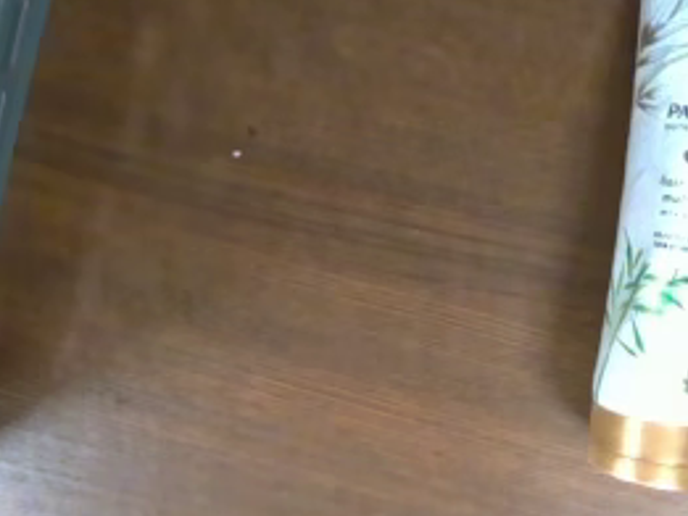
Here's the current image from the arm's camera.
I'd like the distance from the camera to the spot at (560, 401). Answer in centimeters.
37.3 cm
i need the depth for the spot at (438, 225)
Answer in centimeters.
36.8 cm
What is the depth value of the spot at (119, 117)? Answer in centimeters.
38.0 cm
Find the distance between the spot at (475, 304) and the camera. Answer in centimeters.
37.1 cm
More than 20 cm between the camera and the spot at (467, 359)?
yes
